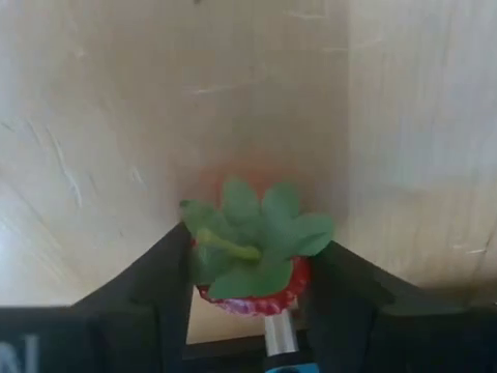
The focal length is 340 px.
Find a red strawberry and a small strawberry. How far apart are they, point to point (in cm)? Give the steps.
Red strawberry: at (253, 306), depth ~ 9.1 cm
Small strawberry: at (255, 237), depth ~ 8.7 cm
Gap in the image plane ~ 1.9 cm
Depth gap = 9.1 - 8.7 = 0.4 cm
Total distance = sqrt(gap in the image plane**2 + depth gap**2) = sqrt(1.9**2 + 0.4**2) = 1.9 cm
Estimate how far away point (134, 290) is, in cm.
6.3
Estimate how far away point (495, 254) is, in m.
0.12
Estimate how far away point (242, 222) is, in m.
0.09
